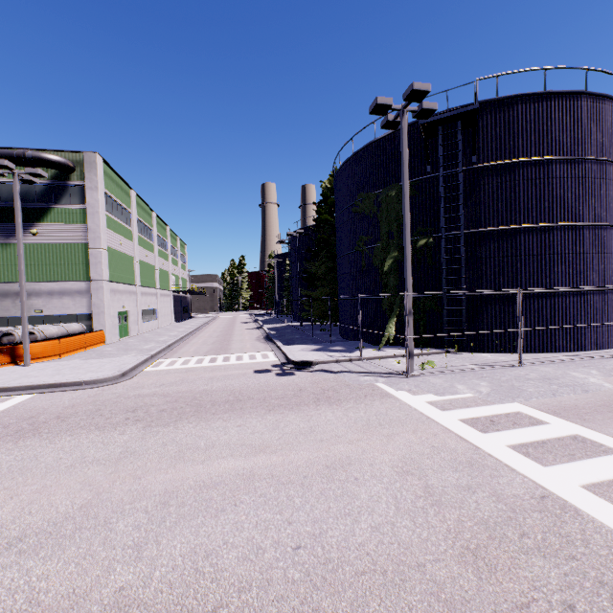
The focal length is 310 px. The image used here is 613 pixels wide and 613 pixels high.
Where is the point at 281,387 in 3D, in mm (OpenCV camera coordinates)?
(-914, 2915, 11039)

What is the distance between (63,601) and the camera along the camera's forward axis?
329cm

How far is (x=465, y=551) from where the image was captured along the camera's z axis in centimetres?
374

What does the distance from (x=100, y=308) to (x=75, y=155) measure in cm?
1204

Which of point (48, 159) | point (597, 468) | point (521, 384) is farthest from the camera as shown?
point (48, 159)

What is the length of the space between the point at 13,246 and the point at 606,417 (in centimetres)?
3400

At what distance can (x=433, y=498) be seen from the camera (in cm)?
473

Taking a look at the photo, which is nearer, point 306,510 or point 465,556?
point 465,556

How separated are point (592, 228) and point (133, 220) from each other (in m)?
36.4

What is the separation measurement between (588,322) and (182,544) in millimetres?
18655

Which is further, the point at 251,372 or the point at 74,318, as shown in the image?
the point at 74,318

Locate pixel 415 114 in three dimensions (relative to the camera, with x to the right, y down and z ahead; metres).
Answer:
(4.11, -7.26, 11.59)

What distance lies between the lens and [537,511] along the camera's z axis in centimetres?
436

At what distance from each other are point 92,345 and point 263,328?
14.7 meters

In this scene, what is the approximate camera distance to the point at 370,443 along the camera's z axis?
6555mm

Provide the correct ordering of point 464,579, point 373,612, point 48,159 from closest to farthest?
point 373,612, point 464,579, point 48,159

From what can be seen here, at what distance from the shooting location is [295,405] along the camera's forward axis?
9.09 meters

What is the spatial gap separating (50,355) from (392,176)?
2213 cm

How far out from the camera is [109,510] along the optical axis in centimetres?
475

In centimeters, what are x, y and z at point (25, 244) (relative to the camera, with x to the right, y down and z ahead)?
(-2131, -468, 2323)

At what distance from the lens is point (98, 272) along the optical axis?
24.1 meters

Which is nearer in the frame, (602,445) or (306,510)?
(306,510)

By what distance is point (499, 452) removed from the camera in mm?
6000
